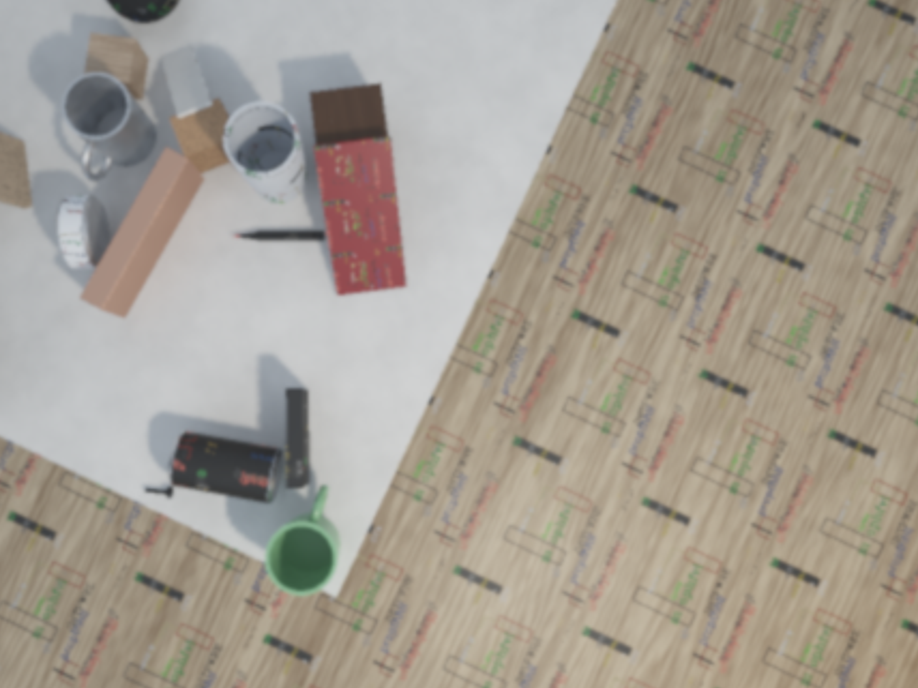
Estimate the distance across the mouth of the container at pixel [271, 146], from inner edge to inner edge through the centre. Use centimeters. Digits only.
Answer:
7.4
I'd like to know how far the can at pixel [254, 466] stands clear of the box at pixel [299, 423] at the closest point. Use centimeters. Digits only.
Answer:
0.9
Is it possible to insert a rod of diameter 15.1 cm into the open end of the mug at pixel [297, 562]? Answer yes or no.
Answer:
No.
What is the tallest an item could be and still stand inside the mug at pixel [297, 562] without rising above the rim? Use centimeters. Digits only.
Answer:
9.4
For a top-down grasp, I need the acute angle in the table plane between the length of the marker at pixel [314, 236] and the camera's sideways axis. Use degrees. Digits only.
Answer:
1
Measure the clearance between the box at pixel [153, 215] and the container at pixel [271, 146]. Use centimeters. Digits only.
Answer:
5.4
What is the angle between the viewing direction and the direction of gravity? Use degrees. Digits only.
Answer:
7
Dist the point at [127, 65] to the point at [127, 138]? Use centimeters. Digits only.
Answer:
9.6
